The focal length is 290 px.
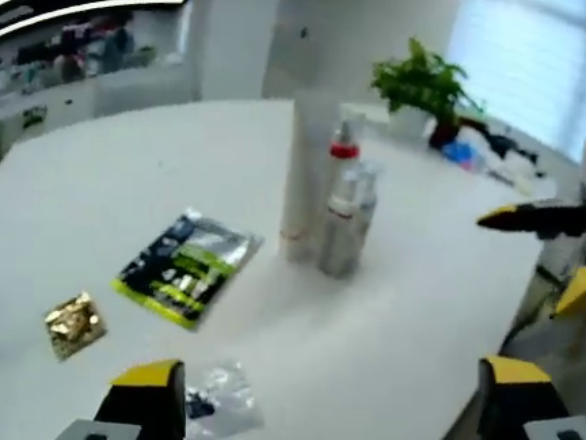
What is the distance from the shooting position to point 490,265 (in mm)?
377

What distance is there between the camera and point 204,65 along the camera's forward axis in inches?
91.28

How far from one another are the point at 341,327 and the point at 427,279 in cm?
15.1

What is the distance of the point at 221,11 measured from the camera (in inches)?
81.76

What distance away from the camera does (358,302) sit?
0.291 meters

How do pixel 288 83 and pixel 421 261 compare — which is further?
pixel 288 83

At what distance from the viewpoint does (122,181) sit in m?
0.449

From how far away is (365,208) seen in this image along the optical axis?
291mm

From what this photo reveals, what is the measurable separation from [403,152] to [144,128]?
30.39 inches

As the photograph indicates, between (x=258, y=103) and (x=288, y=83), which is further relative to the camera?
(x=288, y=83)

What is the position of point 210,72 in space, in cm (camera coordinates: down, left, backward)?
(-139.2, 79.9, -240.0)

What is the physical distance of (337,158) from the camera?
0.996 feet

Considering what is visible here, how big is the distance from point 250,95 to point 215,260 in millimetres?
2882

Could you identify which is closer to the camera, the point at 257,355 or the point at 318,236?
the point at 257,355

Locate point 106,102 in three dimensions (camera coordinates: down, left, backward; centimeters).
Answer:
(-48.5, 76.7, -92.1)

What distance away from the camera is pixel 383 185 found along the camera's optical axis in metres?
0.569

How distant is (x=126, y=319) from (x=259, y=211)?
0.795 feet

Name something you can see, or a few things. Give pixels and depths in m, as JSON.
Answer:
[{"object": "dark sachet", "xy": [186, 265], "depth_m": 0.299}]
